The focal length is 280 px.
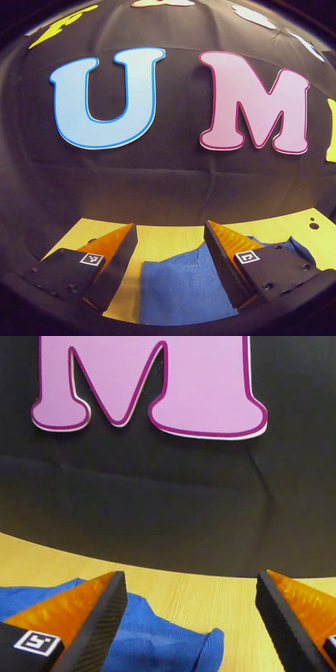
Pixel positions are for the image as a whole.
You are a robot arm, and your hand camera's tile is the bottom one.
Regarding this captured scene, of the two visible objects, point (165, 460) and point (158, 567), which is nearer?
point (165, 460)

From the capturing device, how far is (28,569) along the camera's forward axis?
51.9cm

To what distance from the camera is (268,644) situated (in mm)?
341

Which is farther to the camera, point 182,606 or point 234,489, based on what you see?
point 182,606

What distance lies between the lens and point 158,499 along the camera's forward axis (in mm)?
425

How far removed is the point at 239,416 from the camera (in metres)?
0.311

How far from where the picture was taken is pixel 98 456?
401 millimetres

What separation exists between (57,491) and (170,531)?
222 millimetres

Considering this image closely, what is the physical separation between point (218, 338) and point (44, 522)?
506 millimetres

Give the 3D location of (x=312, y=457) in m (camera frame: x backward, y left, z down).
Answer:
(-0.321, -0.193, -0.066)

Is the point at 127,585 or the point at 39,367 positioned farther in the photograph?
the point at 127,585

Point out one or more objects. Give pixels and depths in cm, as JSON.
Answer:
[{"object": "worktop", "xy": [244, 662], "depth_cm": 31.6}]

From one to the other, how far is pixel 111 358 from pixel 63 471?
229mm

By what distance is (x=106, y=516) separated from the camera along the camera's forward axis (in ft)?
1.572

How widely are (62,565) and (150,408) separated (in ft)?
1.375

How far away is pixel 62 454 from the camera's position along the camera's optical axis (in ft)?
1.366

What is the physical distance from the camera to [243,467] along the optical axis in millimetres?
355

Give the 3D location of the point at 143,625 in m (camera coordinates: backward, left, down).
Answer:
(-0.385, 0.039, 0.218)
